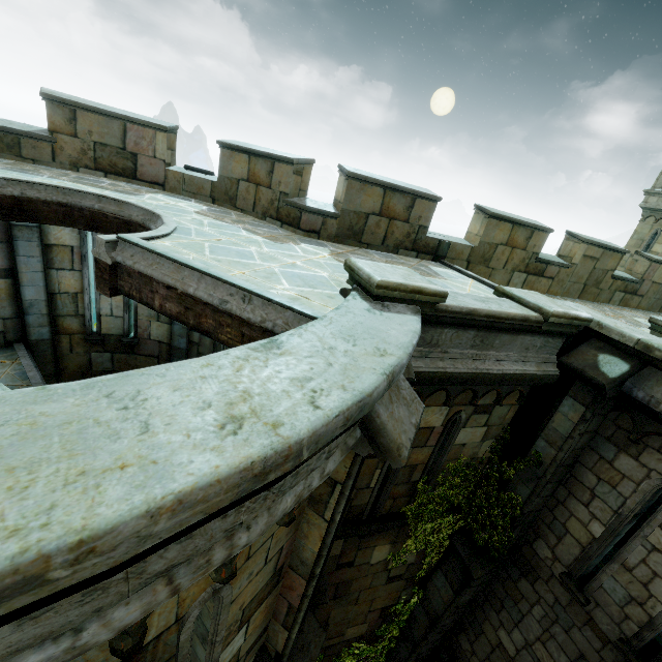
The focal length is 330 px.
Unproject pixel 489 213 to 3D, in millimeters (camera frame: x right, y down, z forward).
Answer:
(3939, -2912, 8211)

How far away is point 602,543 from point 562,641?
2.03m

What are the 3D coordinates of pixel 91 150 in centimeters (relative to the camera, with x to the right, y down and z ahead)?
(-550, -415, 761)

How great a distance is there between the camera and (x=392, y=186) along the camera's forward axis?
7086mm

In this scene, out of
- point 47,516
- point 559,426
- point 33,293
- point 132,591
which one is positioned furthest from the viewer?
point 33,293

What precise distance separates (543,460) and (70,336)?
1169 centimetres

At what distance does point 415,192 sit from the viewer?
7.32 metres

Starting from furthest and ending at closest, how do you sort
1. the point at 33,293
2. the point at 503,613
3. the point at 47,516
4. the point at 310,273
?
1. the point at 33,293
2. the point at 503,613
3. the point at 310,273
4. the point at 47,516

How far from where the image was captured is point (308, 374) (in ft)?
6.48

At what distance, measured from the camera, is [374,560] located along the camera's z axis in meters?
6.91

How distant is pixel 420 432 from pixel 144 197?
23.4ft

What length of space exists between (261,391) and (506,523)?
671cm

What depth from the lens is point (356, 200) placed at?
7031 millimetres

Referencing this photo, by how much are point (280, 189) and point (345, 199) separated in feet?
4.87

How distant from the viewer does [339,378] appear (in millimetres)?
2025

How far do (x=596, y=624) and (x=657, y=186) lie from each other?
785 inches

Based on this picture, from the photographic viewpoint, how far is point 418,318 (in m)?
3.48

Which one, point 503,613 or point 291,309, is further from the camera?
point 503,613

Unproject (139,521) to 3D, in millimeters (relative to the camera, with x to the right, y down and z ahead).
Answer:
(-592, 589, 1021)

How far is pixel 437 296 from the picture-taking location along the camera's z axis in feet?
12.5

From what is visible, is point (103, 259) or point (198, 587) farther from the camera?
point (103, 259)

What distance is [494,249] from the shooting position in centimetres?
885

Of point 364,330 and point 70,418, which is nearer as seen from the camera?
point 70,418
